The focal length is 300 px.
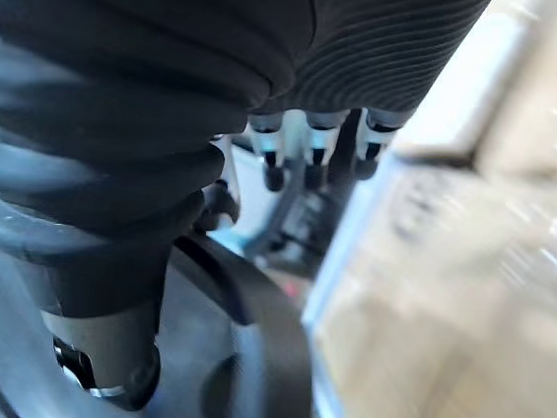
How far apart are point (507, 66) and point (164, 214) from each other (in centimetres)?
30.0

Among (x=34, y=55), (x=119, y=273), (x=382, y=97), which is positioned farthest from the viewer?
(x=382, y=97)

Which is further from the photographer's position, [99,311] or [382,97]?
[382,97]

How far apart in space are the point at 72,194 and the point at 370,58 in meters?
0.067

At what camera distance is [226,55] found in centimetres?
5.2

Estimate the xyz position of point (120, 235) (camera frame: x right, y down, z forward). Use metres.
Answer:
(-0.030, 0.005, 0.056)

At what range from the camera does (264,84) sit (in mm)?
62

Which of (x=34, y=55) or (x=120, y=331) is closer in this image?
(x=34, y=55)

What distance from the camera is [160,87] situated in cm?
4.8

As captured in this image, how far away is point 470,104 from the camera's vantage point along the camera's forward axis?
0.267 m

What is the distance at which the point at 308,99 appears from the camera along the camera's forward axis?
0.291 ft

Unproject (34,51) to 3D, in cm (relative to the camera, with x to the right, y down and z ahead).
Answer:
(-3.1, -2.0, 3.9)

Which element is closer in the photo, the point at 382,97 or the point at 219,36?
the point at 219,36

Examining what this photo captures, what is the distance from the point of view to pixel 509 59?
0.247 metres

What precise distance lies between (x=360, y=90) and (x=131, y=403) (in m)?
0.112

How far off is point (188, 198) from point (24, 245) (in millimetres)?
30

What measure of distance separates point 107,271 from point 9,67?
0.120 ft

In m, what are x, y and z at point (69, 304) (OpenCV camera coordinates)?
(-0.044, 0.020, 0.061)

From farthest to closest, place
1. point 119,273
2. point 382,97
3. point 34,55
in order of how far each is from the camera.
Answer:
point 382,97, point 119,273, point 34,55

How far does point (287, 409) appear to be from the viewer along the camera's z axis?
0.304 feet

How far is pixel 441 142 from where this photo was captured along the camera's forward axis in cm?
28.1

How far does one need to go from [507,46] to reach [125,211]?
32.5 cm

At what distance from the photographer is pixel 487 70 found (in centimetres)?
26.4
